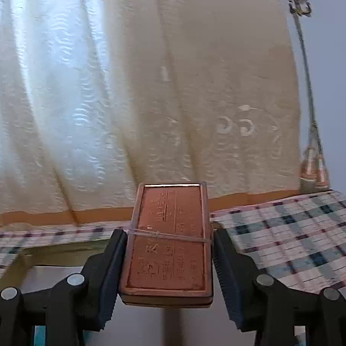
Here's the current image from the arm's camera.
the copper tin at 167,247 how wide
[a] 41 millimetres
[b] 80 millimetres
a

What is the depth value of the copper tin at 167,247?
[a] 59 millimetres
[b] 197 millimetres
[c] 362 millimetres
[d] 108 millimetres
d

